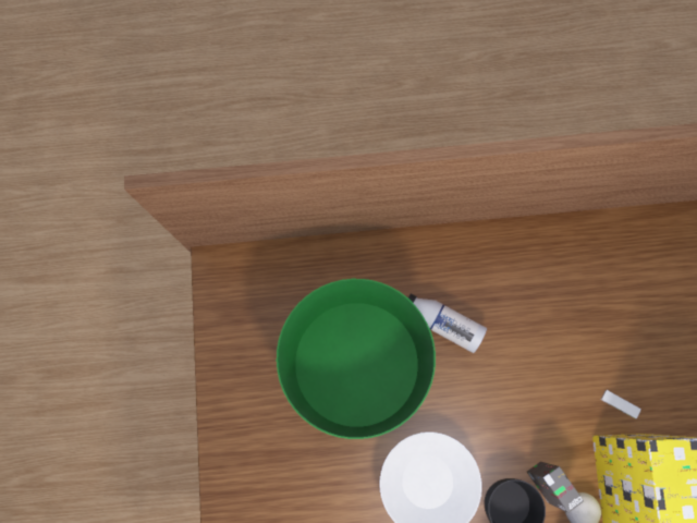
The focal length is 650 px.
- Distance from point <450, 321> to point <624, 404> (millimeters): 339 mm
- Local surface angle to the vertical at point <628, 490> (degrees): 0°
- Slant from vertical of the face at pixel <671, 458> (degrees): 90°
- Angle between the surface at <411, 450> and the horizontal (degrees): 52°
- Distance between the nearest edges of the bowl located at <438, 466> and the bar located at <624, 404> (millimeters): 260 mm
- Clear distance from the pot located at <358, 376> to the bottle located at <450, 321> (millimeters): 13 mm
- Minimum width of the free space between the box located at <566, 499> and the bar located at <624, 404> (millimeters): 154 mm
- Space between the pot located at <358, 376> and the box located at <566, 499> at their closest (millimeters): 222 mm
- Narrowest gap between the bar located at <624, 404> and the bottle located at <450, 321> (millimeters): 236 mm
